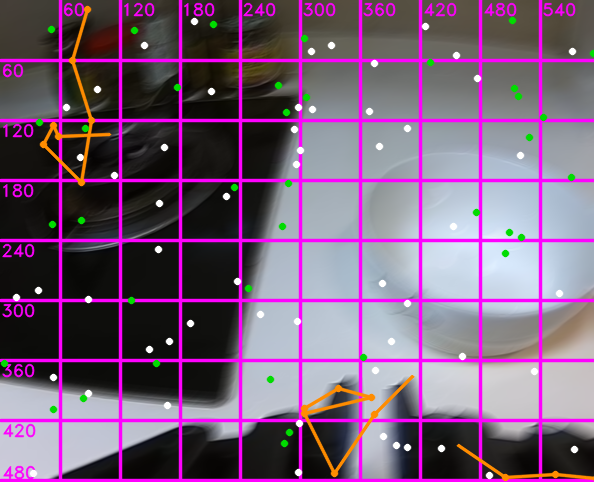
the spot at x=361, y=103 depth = 0.55 m.
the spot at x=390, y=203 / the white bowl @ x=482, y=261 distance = 0.08 m.
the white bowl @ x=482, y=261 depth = 0.33 m.
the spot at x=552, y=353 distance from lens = 0.28 m.
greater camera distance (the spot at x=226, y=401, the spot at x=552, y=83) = The spot at x=552, y=83.
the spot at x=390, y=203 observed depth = 0.32 m.
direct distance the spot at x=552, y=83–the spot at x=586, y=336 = 0.45 m.
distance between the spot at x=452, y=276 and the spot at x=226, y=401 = 0.18 m.
